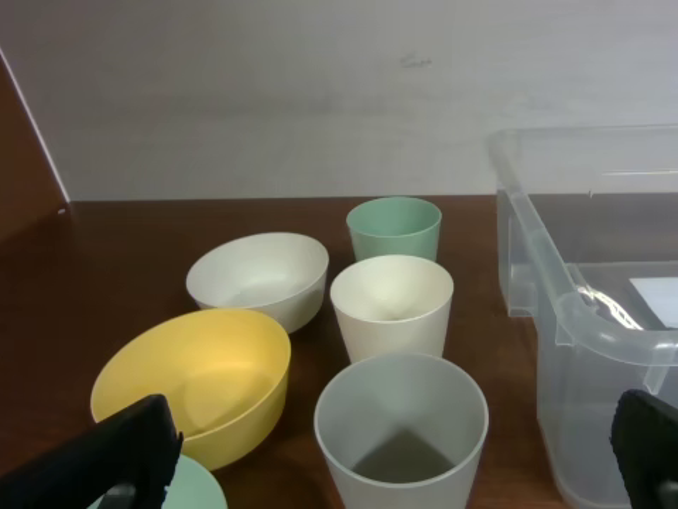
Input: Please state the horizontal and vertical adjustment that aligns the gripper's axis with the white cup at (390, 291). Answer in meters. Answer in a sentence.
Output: In the gripper frame, pointing the fingers straight at the white cup at (390, 291) calls for a shift of 0.01 meters left and 0.10 meters down.
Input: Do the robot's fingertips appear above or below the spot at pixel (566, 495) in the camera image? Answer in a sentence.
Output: The robot's fingertips appear above the spot at pixel (566, 495) in the camera image.
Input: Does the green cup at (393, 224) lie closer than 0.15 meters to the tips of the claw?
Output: No.
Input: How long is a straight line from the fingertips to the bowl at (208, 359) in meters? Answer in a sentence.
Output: The bowl at (208, 359) is located 0.29 meters from the end effector's fingertips.
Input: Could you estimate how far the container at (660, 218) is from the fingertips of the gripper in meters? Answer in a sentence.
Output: The straight-line distance between the gripper tips and the container at (660, 218) is 0.41 meters.
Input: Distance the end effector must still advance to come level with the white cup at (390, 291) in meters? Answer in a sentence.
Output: To be level with the white cup at (390, 291), the gripper must still advance 0.21 meters.
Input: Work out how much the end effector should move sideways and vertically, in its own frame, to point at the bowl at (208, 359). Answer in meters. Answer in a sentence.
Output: The alignment correction needed for the bowl at (208, 359) in the gripper frame is 0.14 meters left and 0.15 meters down.
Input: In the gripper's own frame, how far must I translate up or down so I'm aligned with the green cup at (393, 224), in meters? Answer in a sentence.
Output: The up/down move of the end effector in its own frame that lines it up with the green cup at (393, 224) is 0.08 meters down.
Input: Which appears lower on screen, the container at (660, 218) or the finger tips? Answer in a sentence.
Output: The finger tips are lower in the picture.
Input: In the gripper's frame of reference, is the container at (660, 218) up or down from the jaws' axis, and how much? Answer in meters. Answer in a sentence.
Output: The TCP, moving up or down in the tool frame to center on the container at (660, 218), needs to go 0.08 meters down.
